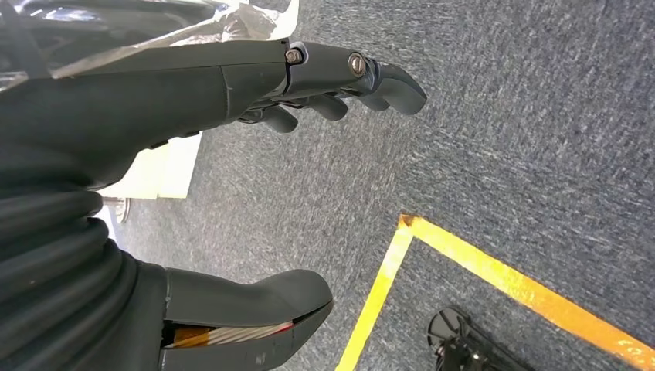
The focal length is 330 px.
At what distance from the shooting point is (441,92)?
0.613 meters

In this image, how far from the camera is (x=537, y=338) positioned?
0.481 m

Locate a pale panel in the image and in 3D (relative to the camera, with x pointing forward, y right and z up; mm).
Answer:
(165, 165), at (1369, -670, 70)

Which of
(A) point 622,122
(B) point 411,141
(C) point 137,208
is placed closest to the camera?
(A) point 622,122

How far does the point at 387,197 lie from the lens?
26.49 inches

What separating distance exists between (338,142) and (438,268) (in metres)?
0.356

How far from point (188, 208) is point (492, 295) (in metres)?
1.143

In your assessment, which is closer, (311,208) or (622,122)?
(622,122)

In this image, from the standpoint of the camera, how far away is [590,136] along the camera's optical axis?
45.9 cm

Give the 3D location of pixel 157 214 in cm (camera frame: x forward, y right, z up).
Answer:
(153.8, -78.9, -14.7)

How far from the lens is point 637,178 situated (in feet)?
1.390

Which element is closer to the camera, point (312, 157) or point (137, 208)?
point (312, 157)

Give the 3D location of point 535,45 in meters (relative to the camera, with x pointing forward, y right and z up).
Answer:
(0.514, 0.323, 0.213)

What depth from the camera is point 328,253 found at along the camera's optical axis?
768 millimetres

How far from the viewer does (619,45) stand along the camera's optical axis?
446 millimetres

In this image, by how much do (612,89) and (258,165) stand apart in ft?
2.688

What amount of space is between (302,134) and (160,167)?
2.622 feet

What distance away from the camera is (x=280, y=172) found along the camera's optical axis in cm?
92.3
